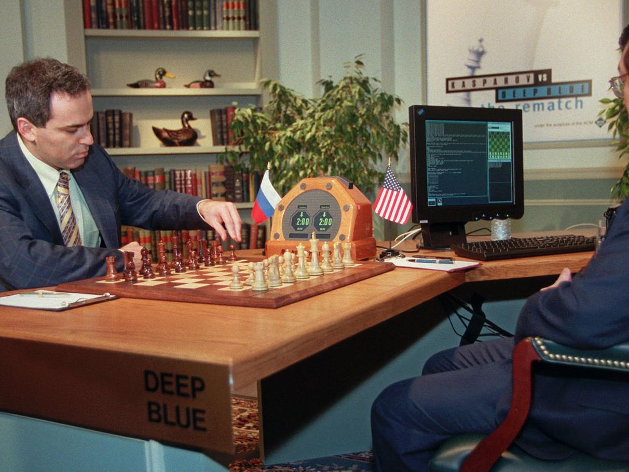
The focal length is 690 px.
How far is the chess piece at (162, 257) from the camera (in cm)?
193.9
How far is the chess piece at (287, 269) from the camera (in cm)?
173.7
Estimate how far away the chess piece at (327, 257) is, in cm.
188.6
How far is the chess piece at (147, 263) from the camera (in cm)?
190.1
